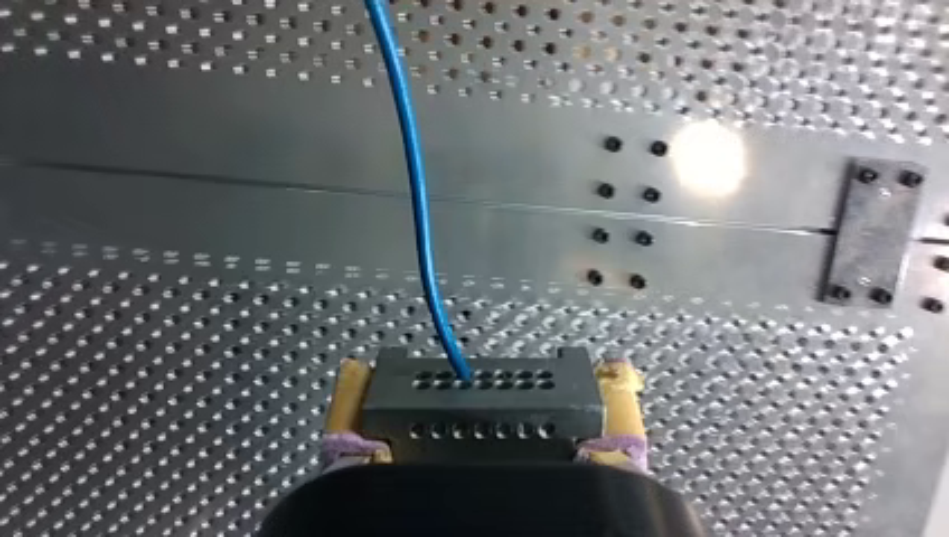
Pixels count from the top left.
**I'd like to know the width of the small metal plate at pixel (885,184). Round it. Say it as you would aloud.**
two inches

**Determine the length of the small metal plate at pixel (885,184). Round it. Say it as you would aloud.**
four inches

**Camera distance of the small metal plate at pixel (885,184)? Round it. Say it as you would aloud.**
eighteen inches

